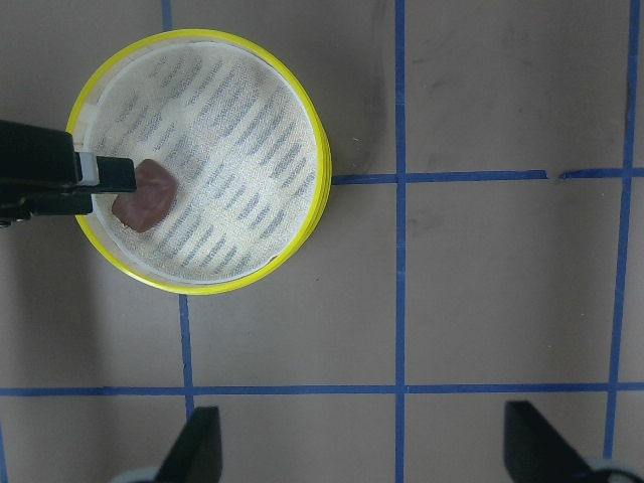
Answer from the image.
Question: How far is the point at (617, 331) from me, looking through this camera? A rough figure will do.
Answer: Approx. 0.51 m.

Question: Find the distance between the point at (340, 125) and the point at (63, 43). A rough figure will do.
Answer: Approx. 0.31 m.

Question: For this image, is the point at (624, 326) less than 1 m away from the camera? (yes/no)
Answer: Yes.

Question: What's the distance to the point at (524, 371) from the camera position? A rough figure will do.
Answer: Approx. 0.52 m.

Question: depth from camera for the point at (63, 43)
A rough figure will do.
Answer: Approx. 0.49 m.

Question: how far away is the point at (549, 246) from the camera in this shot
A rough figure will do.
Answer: Approx. 0.50 m.

